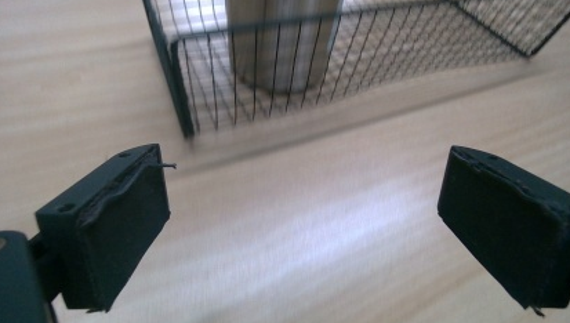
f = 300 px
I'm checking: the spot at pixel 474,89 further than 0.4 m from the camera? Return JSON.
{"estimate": false}
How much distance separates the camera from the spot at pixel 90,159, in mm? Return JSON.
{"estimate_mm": 197}
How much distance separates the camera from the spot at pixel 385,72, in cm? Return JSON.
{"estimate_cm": 27.6}
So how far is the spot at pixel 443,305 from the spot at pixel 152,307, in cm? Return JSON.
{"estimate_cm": 15.4}
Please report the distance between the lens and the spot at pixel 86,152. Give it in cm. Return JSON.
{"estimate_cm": 19.9}
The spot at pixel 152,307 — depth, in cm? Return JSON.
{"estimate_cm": 15.0}
